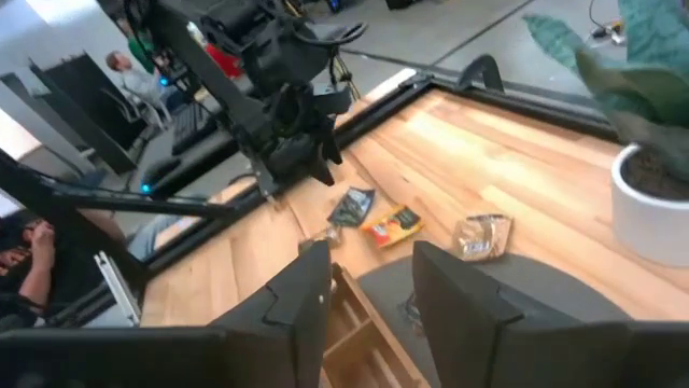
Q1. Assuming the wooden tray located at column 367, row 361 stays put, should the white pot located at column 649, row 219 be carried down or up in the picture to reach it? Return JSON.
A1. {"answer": "down"}

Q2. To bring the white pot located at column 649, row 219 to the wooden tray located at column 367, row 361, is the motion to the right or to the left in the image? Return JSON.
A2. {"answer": "left"}

